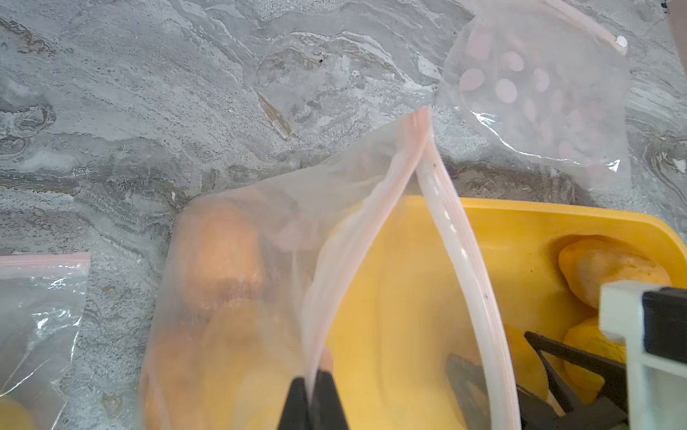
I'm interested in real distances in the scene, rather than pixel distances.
direct distance the spot at (468, 61)–the spot at (515, 175) = 13.0 centimetres
measured distance the spot at (456, 105) to the spot at (317, 20) = 17.0 centimetres
the spot at (456, 105) observed depth = 40.3 centimetres
range to the spot at (530, 136) = 42.7 centimetres
the spot at (116, 177)/the spot at (317, 20) farther from lens = the spot at (317, 20)
range to the spot at (468, 61) = 42.0 centimetres
the spot at (515, 175) depth (from camera) = 41.1 centimetres
the spot at (86, 86) depth estimate = 28.3 centimetres
